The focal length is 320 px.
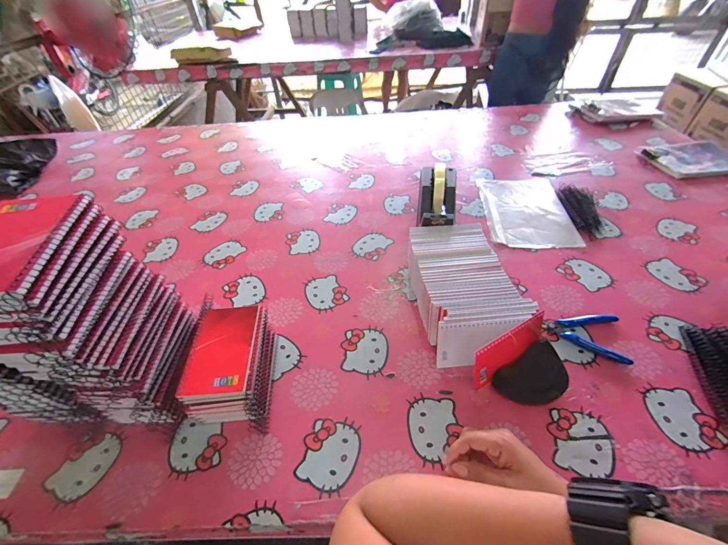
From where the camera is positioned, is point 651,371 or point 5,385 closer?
point 5,385

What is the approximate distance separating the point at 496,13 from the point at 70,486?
2.427 metres

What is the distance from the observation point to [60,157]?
1.031 m

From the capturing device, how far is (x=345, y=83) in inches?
97.18

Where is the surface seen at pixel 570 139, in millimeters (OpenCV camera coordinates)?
(624, -402, 957)

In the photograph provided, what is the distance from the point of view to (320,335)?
529 mm

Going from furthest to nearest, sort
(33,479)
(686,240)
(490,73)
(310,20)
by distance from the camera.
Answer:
(310,20) > (490,73) > (686,240) > (33,479)

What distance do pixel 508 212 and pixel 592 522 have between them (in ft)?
2.158

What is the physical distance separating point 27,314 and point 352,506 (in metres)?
0.303

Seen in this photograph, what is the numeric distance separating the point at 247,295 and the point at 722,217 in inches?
39.52

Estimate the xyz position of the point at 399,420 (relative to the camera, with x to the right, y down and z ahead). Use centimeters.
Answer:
(4.8, 20.2, 43.0)

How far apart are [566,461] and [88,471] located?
607 millimetres

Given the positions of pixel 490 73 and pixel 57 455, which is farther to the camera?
pixel 490 73

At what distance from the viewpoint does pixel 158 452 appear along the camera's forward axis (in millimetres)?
417

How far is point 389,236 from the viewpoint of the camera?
0.696 metres

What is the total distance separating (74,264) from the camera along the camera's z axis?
0.976 feet

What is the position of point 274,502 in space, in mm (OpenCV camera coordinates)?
(-106, 273, 376)

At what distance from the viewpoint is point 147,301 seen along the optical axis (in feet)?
1.297

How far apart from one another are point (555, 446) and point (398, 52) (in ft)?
6.788

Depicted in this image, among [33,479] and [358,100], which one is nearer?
[33,479]

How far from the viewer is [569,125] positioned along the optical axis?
1062 millimetres

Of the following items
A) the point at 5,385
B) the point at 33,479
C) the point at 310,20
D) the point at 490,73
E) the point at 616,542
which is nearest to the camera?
the point at 616,542

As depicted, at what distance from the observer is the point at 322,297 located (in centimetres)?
58.4
